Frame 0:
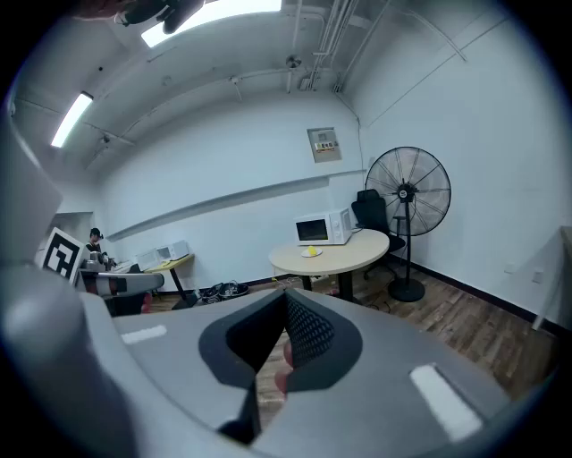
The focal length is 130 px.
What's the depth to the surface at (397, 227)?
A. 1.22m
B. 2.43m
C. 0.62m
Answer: A
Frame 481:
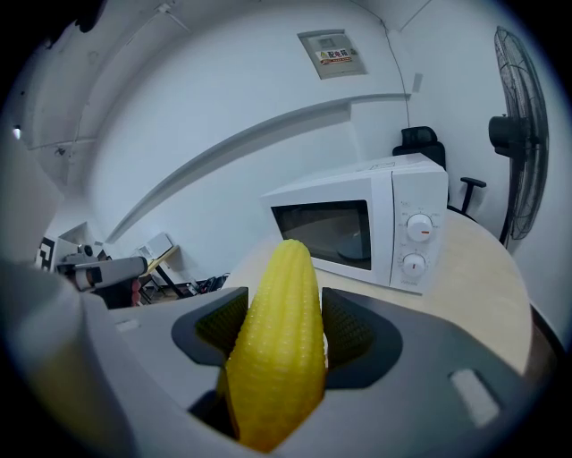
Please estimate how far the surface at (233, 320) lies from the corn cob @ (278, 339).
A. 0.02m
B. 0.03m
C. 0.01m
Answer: B
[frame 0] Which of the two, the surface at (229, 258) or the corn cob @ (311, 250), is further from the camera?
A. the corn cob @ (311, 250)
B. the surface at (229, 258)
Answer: B
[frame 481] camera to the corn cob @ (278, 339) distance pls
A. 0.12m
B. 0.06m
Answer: B
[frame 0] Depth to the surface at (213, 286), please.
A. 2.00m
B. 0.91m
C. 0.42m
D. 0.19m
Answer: A
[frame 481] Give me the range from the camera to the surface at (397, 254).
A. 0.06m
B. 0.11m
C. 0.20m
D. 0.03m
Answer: C
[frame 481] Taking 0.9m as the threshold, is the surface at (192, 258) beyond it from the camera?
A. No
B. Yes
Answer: B
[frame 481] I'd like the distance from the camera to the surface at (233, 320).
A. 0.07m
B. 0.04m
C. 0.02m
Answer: A
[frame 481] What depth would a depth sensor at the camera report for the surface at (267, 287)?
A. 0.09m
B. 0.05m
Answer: A
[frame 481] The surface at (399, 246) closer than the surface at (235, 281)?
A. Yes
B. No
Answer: A
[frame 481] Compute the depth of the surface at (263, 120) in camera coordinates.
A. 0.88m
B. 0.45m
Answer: A
